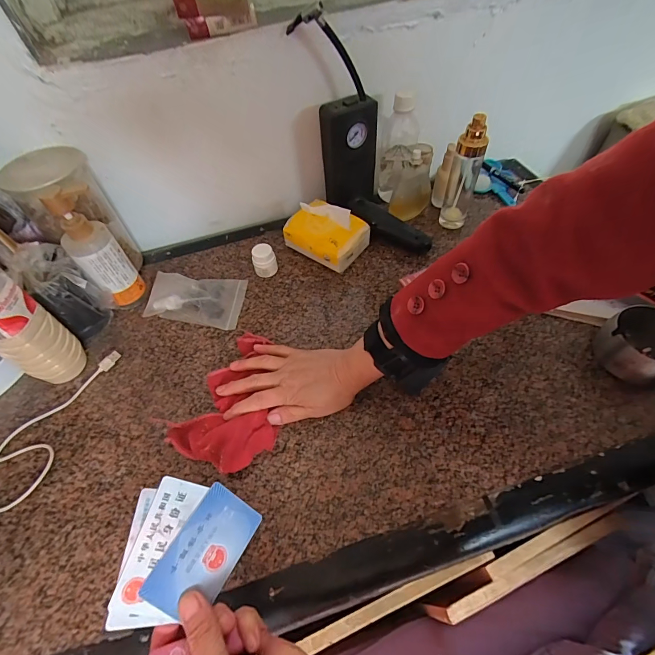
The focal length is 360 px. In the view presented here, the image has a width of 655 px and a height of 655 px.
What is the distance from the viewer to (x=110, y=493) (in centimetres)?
39.6

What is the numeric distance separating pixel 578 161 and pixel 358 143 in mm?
546

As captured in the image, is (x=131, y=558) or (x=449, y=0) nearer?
(x=131, y=558)

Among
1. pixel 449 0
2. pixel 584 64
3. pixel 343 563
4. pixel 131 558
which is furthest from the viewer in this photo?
pixel 584 64

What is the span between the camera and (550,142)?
783mm

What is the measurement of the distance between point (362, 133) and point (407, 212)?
150 millimetres

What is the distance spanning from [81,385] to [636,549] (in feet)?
3.09

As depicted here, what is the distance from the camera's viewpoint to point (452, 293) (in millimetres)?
321

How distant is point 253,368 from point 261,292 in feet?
0.48

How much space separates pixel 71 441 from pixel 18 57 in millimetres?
461

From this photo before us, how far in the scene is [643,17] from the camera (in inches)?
23.33

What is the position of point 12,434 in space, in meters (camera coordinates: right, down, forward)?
(-0.395, 0.133, 0.442)

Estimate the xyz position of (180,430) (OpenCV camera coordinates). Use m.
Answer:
(-0.175, 0.122, 0.423)

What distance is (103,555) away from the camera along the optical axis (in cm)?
36.2

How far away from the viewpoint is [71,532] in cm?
37.5

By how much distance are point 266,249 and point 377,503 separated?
1.252ft

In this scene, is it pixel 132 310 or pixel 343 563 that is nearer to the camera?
pixel 343 563

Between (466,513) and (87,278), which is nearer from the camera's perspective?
(466,513)

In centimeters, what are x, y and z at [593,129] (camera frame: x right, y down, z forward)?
(55.0, -41.1, 74.1)

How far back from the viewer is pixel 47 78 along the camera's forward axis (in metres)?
0.43

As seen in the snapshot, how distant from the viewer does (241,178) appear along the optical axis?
61.6cm

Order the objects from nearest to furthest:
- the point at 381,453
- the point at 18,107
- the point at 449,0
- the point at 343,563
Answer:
the point at 343,563 < the point at 381,453 < the point at 18,107 < the point at 449,0

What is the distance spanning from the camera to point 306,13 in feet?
1.43
